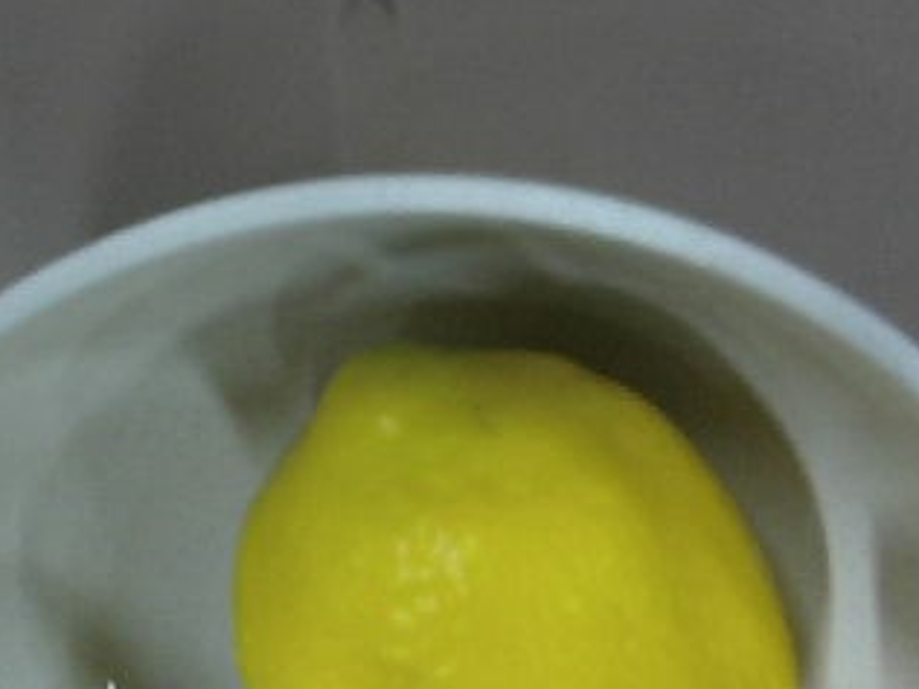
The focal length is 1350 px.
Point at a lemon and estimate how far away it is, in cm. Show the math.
Location: (522, 681)
Endpoints: (245, 681), (798, 681)
Size in pixels = 798 - 245 = 553 px
Real size ≈ 6.8 cm
Depth = focal length * real size / size in pixels = 1350 * 6.8 / 553 = 16.6 cm
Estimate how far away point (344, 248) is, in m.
0.177
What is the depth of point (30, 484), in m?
0.181
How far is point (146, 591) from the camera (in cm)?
20.7
